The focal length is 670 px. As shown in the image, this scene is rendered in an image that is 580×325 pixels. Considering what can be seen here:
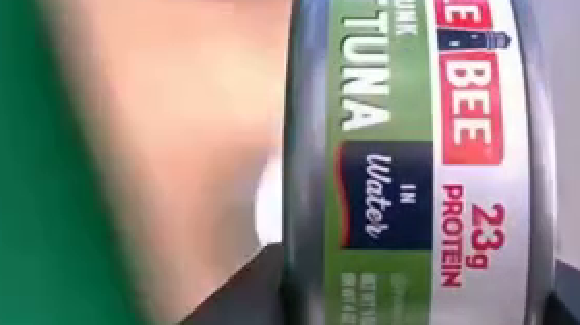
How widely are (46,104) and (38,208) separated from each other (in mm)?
43

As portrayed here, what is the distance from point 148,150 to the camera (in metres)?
0.254

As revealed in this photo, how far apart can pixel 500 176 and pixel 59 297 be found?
0.225 metres

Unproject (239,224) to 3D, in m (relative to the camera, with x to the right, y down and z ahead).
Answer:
(-0.019, 0.024, 0.267)

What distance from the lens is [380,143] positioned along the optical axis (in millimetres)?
83

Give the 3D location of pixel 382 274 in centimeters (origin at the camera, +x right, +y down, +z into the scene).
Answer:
(1.1, 1.4, 8.2)

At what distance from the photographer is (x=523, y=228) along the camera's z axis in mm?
81

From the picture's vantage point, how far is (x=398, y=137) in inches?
3.26

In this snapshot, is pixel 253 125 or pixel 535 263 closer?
pixel 535 263

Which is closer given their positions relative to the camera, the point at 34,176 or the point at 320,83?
the point at 320,83

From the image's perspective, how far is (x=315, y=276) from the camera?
8.4 cm

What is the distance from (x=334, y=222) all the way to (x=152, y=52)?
0.196 meters

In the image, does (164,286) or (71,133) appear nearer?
(164,286)

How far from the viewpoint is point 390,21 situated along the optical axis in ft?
0.296

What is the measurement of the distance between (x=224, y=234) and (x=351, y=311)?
0.601 feet

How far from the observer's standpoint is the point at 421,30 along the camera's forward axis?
3.48 inches

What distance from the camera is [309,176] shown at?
3.31 inches
